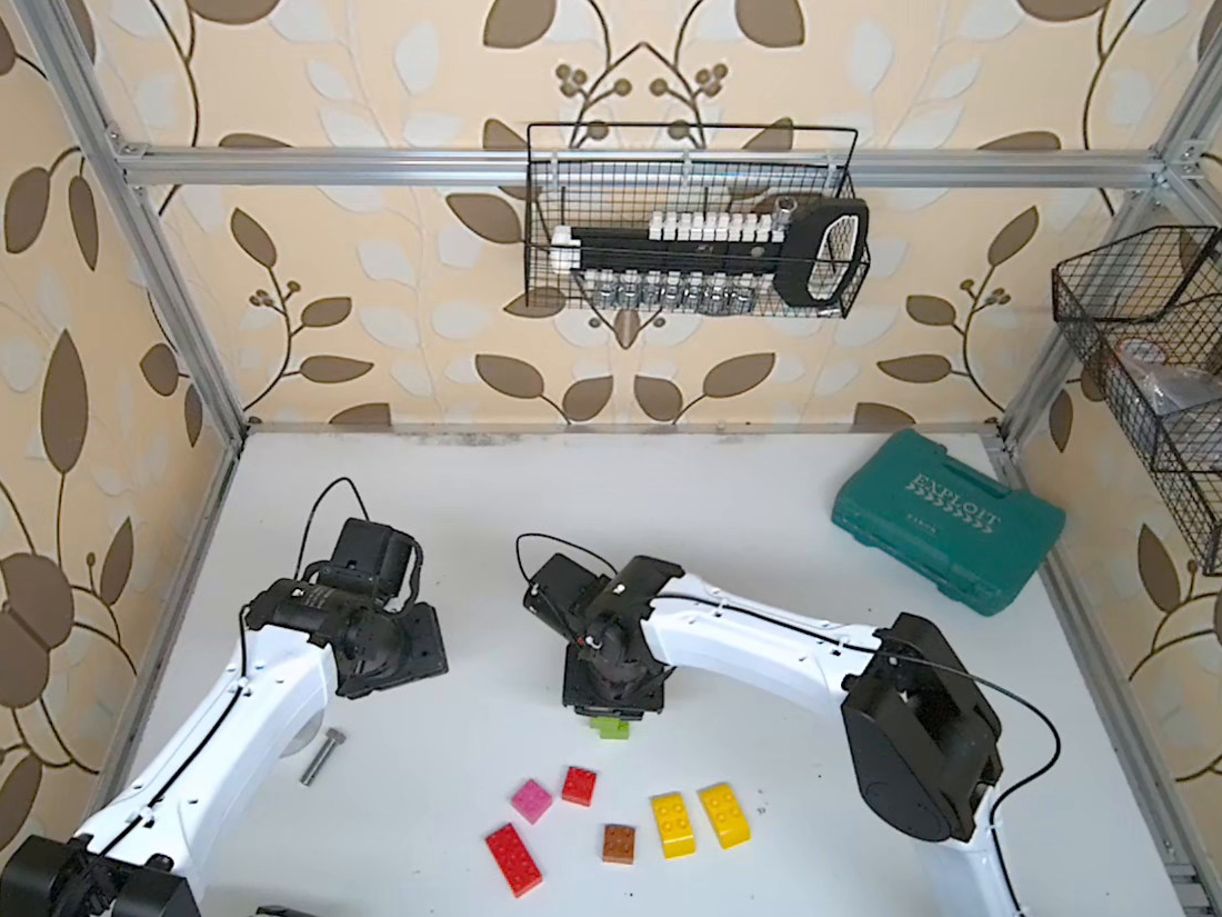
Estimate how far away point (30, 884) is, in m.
0.41
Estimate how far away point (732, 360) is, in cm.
116.4
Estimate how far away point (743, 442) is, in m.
1.22
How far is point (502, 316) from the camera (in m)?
1.11
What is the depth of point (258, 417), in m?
1.26
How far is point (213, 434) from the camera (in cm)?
123.3
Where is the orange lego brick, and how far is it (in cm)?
(618, 841), 83.5 cm
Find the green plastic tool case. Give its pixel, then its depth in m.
(955, 527), 1.051 m
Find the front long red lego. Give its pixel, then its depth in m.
(511, 856), 0.829 m
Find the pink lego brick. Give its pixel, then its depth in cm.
(532, 801), 86.5 cm
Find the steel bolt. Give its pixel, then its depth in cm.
(331, 737), 91.5 cm
